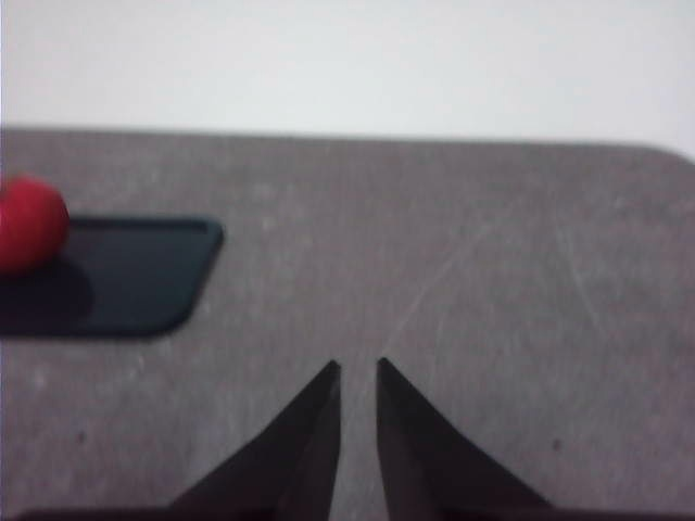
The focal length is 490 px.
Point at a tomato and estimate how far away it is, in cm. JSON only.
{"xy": [29, 224], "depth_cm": 34.2}
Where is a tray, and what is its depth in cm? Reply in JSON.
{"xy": [130, 283], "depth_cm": 36.5}
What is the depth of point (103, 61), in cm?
64.7
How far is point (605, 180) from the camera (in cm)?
59.9
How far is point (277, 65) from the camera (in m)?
0.654
